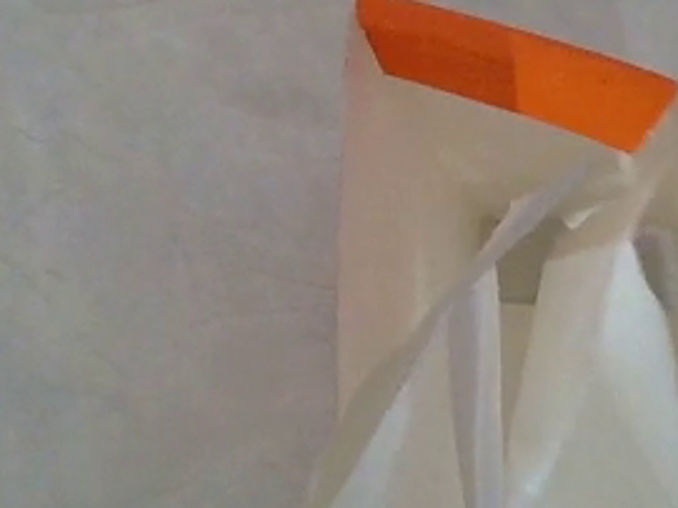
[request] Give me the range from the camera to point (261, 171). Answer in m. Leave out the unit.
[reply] 0.280
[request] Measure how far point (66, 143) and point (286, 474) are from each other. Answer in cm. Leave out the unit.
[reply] 11.2
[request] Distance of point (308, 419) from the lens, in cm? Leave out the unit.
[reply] 26.4
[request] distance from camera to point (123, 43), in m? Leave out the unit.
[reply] 0.293
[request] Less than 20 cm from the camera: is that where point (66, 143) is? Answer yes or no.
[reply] No.
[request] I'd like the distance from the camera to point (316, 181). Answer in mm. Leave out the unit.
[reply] 278
